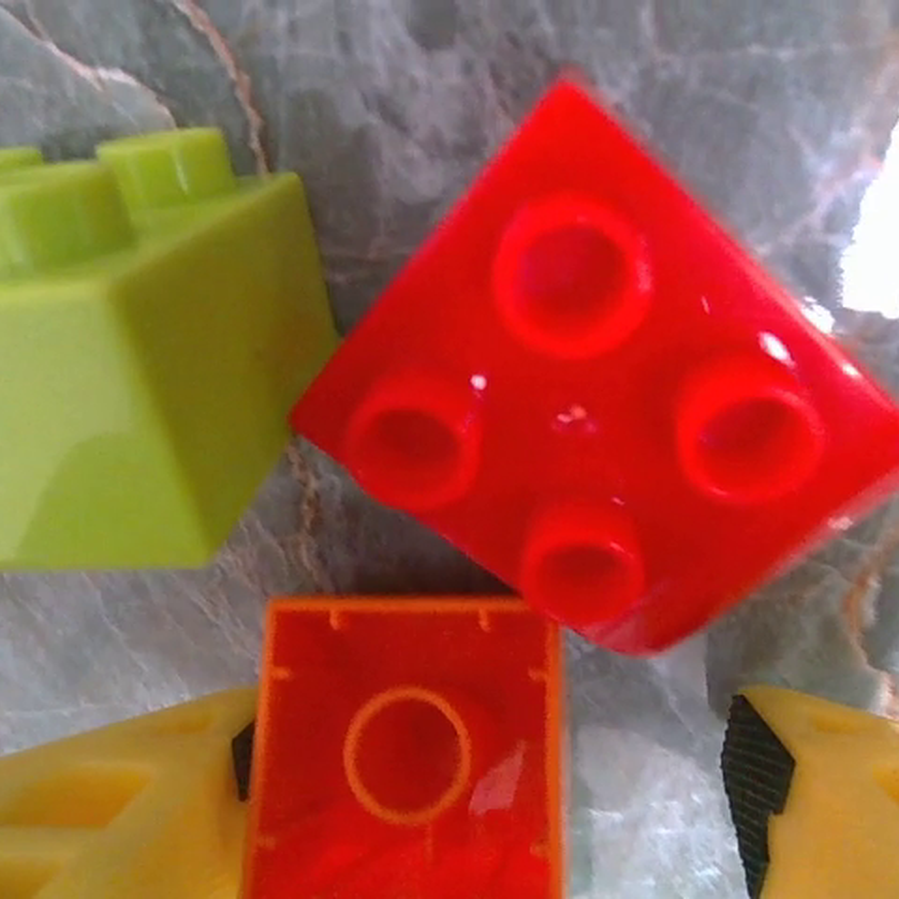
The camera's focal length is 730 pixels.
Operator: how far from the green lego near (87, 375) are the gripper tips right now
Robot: 7 centimetres.
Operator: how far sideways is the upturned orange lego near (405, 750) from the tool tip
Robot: Something like 1 centimetre left.
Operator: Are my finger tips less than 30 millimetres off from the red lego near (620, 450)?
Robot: no
